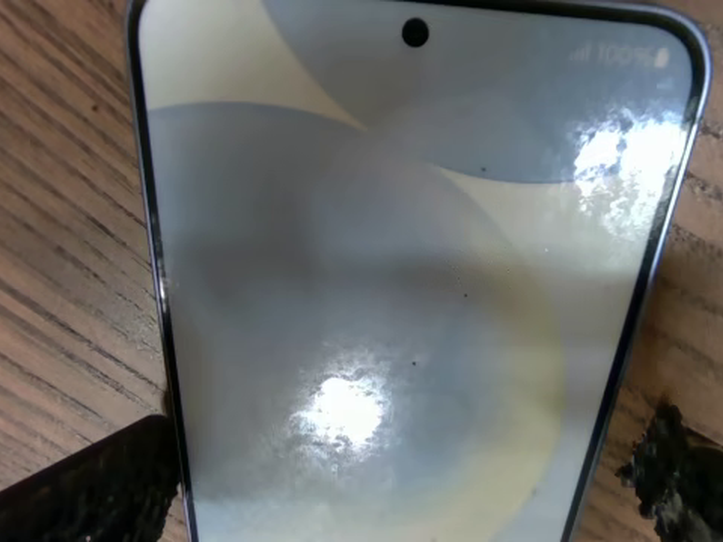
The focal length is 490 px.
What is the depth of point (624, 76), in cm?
6.7
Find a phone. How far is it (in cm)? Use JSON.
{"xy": [413, 155], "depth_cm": 7.2}
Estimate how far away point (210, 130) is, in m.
0.072
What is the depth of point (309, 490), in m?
0.096
